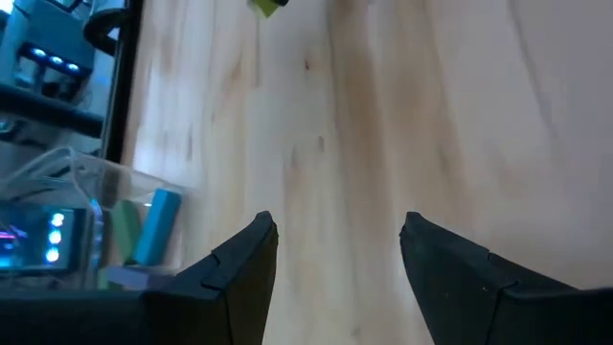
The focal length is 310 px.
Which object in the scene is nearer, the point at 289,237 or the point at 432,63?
the point at 432,63

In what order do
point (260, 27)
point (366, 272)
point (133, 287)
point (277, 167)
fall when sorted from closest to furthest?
point (366, 272), point (277, 167), point (133, 287), point (260, 27)

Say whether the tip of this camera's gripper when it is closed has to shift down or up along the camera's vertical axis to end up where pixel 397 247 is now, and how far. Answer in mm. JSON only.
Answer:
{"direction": "down", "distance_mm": 26}

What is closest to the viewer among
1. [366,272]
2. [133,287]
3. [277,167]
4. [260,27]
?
[366,272]

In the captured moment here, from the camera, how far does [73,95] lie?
122.25 inches

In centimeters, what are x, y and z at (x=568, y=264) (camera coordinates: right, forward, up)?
(12.4, 14.7, -4.2)

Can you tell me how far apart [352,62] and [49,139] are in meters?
3.94

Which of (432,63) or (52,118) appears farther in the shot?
(52,118)

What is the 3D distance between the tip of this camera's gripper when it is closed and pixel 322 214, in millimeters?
118

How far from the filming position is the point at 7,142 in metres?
2.96

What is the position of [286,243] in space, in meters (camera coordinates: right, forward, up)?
(-0.017, 0.239, -0.052)

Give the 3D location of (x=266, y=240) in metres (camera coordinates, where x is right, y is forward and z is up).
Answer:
(-0.012, 0.084, -0.017)

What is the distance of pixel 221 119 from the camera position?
12.51 inches

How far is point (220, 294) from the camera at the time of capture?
5.6 cm

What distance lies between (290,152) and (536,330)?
0.22 meters

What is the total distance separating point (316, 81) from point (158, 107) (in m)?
0.24

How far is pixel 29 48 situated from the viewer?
2.72 m

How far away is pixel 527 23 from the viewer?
7.13 inches

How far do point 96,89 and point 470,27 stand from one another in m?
3.40

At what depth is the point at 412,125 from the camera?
20.6 centimetres

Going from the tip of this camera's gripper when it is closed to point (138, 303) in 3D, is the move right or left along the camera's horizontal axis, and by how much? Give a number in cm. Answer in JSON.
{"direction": "left", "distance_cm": 3.0}

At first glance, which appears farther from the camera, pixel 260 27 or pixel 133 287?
pixel 260 27

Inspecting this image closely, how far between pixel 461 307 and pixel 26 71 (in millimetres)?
3872

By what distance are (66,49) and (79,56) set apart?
0.11 meters

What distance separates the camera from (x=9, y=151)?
9.769 ft

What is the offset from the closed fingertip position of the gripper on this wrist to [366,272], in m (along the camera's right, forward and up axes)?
(0.027, 0.090, -0.043)

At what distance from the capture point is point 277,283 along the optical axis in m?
0.23
